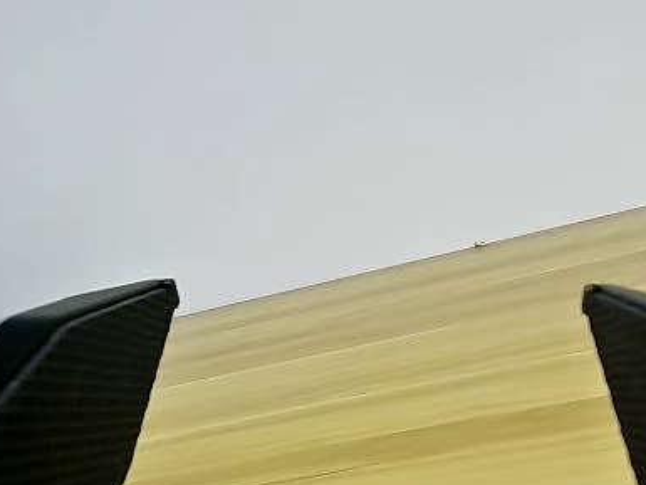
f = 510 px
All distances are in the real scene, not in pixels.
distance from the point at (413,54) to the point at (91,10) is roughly 45.5 cm
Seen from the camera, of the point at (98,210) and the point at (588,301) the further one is the point at (98,210).
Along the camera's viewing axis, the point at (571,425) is 29.5 cm out.
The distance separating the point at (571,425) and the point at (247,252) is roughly 57.9 cm.
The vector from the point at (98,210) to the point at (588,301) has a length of 83.0 cm.
